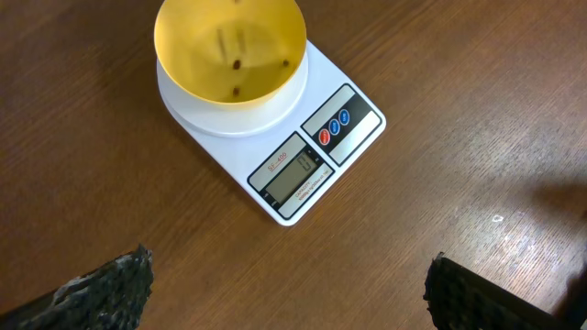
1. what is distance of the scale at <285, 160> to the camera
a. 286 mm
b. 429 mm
a. 286 mm
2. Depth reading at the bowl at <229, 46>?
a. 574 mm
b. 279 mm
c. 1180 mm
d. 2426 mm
b. 279 mm
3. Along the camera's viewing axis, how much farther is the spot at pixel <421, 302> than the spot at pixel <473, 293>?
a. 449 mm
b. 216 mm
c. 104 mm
b. 216 mm
